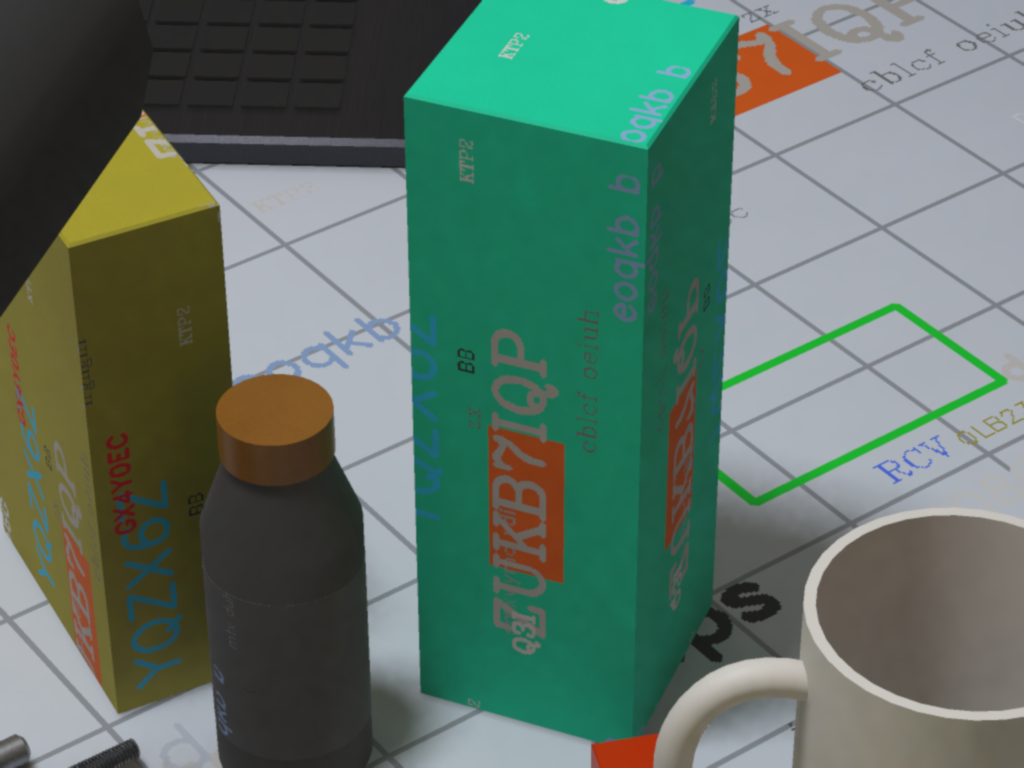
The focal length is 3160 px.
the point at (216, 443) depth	847 millimetres
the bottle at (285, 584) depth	812 millimetres
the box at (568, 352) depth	798 millimetres
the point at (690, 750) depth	784 millimetres
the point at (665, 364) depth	812 millimetres
